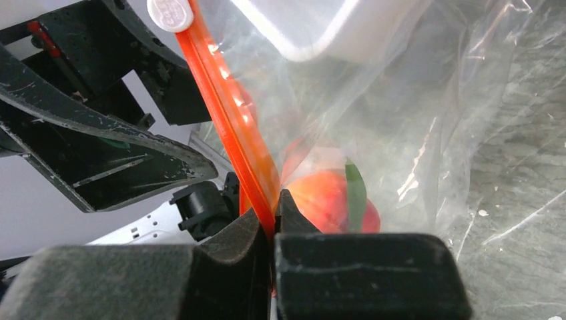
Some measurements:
the depth at the orange-red zipper at (230, 107)? Reply in plain English. The camera is separated from the orange-red zipper at (230, 107) by 9.7 cm.
Which of these is closer to the viewer: pixel (144, 241) or pixel (355, 40)? Reply in plain English. Pixel (144, 241) and pixel (355, 40) differ in depth, and the closer of them is pixel (355, 40).
Which of pixel (219, 146) and pixel (472, 56) is at the greater distance from the camera? Reply in plain English. Depth comparison of pixel (219, 146) and pixel (472, 56): the farther is pixel (219, 146).
Is pixel (125, 190) in front of pixel (506, 63), as seen from the camera? yes
what's the real distance the orange-red zipper at (230, 107) to pixel (219, 146)
Reply in plain English. In the real scene, the orange-red zipper at (230, 107) and pixel (219, 146) are separated by 56.0 cm, point to point.
Quick one: depth of pixel (258, 201)? Reply in plain English. Looking through the camera, pixel (258, 201) is about 9.8 cm away.
